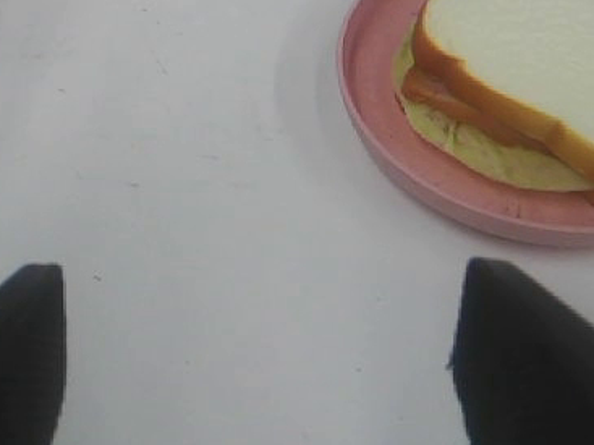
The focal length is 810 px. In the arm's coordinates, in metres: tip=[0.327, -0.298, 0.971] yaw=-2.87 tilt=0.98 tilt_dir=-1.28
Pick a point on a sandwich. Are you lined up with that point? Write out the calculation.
Sandwich: pixel (560, 62)
Spot straight below the gripper: below the picture
Gap right in the picture ≈ 0.145 m
Gap up in the picture ≈ 0.200 m
Picture right, in the arm's axes = (cos(yaw), sin(yaw)) = (cos(-2.87), sin(-2.87)) = (-0.963, -0.268)
Picture up, in the arm's axes = (-sin(yaw), cos(yaw)) = (0.268, -0.963)
Move = gap right × picture right + gap up × picture up = 0.145 × (-0.963, -0.268) + 0.200 × (0.268, -0.963) = (-0.086, -0.231) m
Target = tip + move = (0.327, -0.298) + (-0.086, -0.231) = (0.241, -0.529) m
Length of the move = √((-0.086)² + (-0.231)²) = 0.246 m
Lined up (within 0.02 m)? 0.246 ≥ 0.02, so no
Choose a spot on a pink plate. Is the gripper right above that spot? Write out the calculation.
Pink plate: pixel (382, 133)
Spot straight below the gripper: below the picture
Gap right in the picture ≈ 0.065 m
Gap up in the picture ≈ 0.191 m
Picture right, in the arm's axes = (cos(yaw), sin(yaw)) = (cos(-2.87), sin(-2.87)) = (-0.963, -0.268)
Picture up, in the arm's axes = (-sin(yaw), cos(yaw)) = (0.268, -0.963)
Move = gap right × picture right + gap up × picture up = 0.065 × (-0.963, -0.268) + 0.191 × (0.268, -0.963) = (-0.011, -0.201) m
Target = tip + move = (0.327, -0.298) + (-0.011, -0.201) = (0.316, -0.499) m
Length of the move = √((-0.011)² + (-0.201)²) = 0.201 m
Lined up (within 0.02 m)? 0.201 ≥ 0.02, so no
